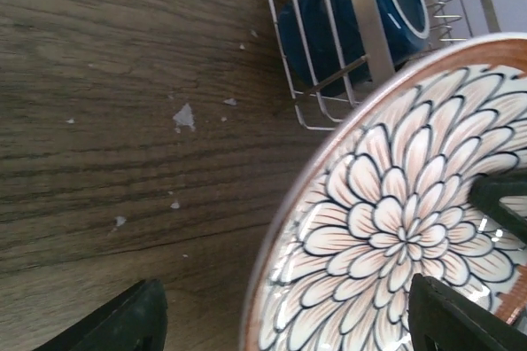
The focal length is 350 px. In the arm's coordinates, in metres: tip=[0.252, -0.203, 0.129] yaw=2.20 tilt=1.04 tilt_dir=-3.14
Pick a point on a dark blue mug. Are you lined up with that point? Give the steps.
Dark blue mug: pixel (402, 10)
Where the gripper would land, going straight down: (121, 298)
Offset right in the picture ≈ 0.117 m
Offset up in the picture ≈ 0.183 m
Picture right, in the arm's axes = (cos(yaw), sin(yaw)) = (cos(2.20), sin(2.20)) = (-0.589, 0.808)
Picture up, in the arm's axes = (-sin(yaw), cos(yaw)) = (-0.808, -0.589)
Move = offset right × picture right + offset up × picture up = 0.117 × (-0.589, 0.808) + 0.183 × (-0.808, -0.589) = (-0.217, -0.013) m
Goal = tip + move = (0.252, -0.203) + (-0.217, -0.013) = (0.035, -0.216) m
Length of the move = √((-0.217)² + (-0.013)²) = 0.217 m
Lined up (within 0.02 m)? 0.217 ≥ 0.02, so no
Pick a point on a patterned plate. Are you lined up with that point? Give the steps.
Patterned plate: pixel (376, 213)
Where the gripper would land, going straight down: (121, 298)
Offset right in the picture ≈ 0.068 m
Offset up in the picture ≈ 0.035 m
Picture right, in the arm's axes = (cos(yaw), sin(yaw)) = (cos(2.20), sin(2.20)) = (-0.589, 0.808)
Picture up, in the arm's axes = (-sin(yaw), cos(yaw)) = (-0.808, -0.589)
Move = offset right × picture right + offset up × picture up = 0.068 × (-0.589, 0.808) + 0.035 × (-0.808, -0.589) = (-0.068, 0.034) m
Goal = tip + move = (0.252, -0.203) + (-0.068, 0.034) = (0.184, -0.169) m
Length of the move = √((-0.068)² + 0.034²) = 0.076 m
Lined up (within 0.02 m)? 0.076 ≥ 0.02, so no
